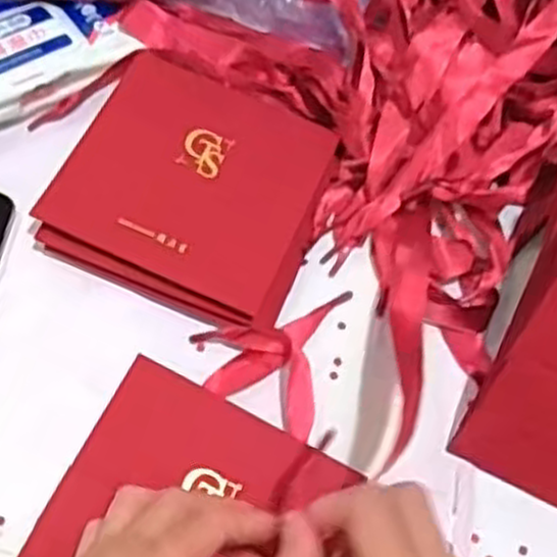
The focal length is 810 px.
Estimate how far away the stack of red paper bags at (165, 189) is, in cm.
48.6
